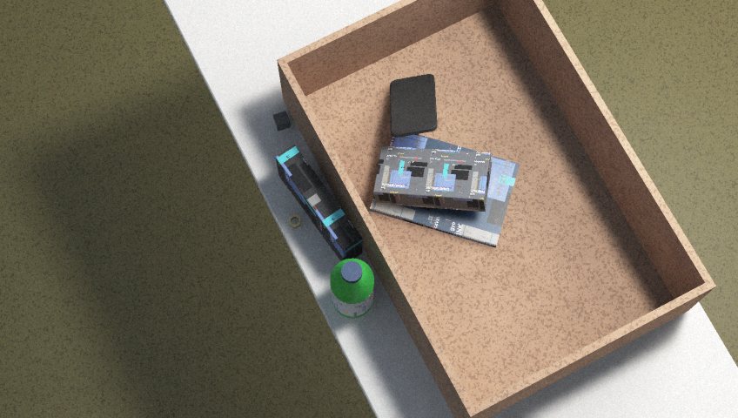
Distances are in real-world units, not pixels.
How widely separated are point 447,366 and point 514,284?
0.26 metres

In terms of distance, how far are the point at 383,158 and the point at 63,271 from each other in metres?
1.17

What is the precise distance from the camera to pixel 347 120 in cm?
216.2

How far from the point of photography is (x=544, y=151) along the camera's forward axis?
7.048 ft

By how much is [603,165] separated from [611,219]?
0.09 m

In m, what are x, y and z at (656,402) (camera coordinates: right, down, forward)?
(0.436, 0.294, 2.040)

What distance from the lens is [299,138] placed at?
2.16 m

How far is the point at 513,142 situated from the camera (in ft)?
7.06

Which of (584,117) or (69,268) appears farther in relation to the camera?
(69,268)

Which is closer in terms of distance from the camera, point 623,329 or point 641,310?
point 623,329

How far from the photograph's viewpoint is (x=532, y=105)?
2170 millimetres

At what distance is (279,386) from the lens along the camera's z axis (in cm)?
294.1

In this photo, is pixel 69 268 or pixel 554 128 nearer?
pixel 554 128

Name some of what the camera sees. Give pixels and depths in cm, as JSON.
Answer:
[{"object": "box", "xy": [318, 204], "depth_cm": 202.2}]

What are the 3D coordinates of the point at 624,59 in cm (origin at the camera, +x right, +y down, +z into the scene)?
(60.0, -35.0, 315.8)

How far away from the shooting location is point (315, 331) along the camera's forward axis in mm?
2975

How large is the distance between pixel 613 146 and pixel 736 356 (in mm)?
1131

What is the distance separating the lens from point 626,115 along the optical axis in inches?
122.80
